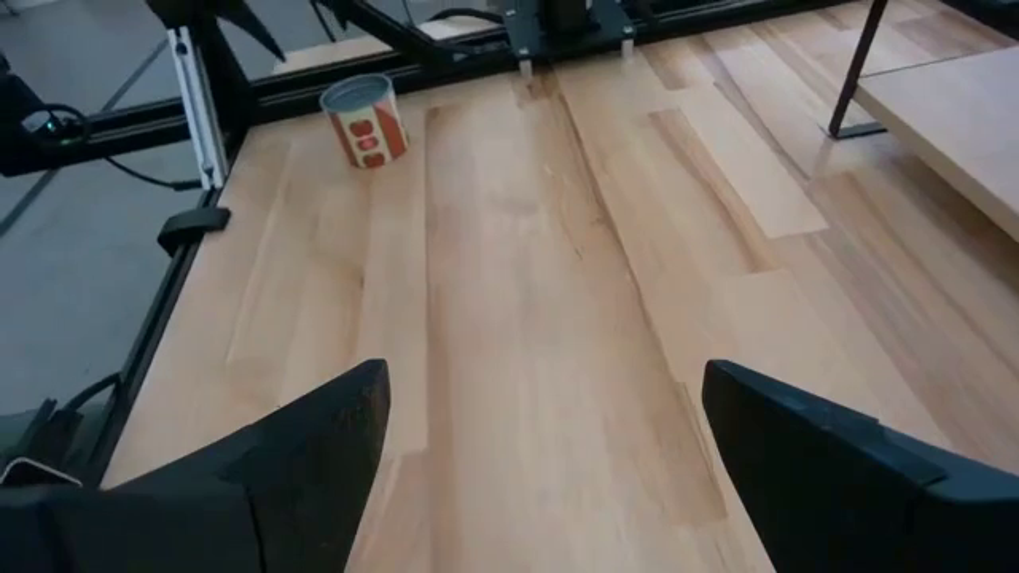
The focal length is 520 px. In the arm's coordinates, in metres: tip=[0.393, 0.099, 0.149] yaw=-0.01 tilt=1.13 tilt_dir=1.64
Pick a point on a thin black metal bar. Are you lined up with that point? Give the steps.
Thin black metal bar: at (868, 38)
Spot straight below the gripper: below the picture
Gap right in the picture ≈ 0.223 m
Gap up in the picture ≈ 0.296 m
Picture right, in the arm's axes = (cos(yaw), sin(yaw)) = (cos(-0.01), sin(-0.01)) = (1.000, -0.010)
Picture up, in the arm's axes = (-sin(yaw), cos(yaw)) = (0.010, 1.000)
Move = gap right * picture right + gap up * picture up = 0.223 * (1.000, -0.010) + 0.296 * (0.010, 1.000) = (0.226, 0.294) m
Target = tip + move = (0.393, 0.099) + (0.226, 0.294) = (0.619, 0.393) m
Distance to move = sqrt(0.226^2 + 0.294^2) = 0.371 m
Lined up (within 0.02 m)? 0.371 >= 0.02, so no
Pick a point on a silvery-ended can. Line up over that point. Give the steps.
Silvery-ended can: at (359, 101)
Spot straight below the gripper: below the picture
Gap right in the picture ≈ -0.155 m
Gap up in the picture ≈ 0.365 m
Picture right, in the arm's axes = (cos(yaw), sin(yaw)) = (cos(-0.01), sin(-0.01)) = (1.000, -0.010)
Picture up, in the arm's axes = (-sin(yaw), cos(yaw)) = (0.010, 1.000)
Move = gap right * picture right + gap up * picture up = -0.155 * (1.000, -0.010) + 0.365 * (0.010, 1.000) = (-0.151, 0.367) m
Target = tip + move = (0.393, 0.099) + (-0.151, 0.367) = (0.242, 0.466) m
Distance to move = sqrt((-0.151)^2 + 0.367^2) = 0.397 m
Lined up already (within 0.02 m)? 0.397 >= 0.02, so no
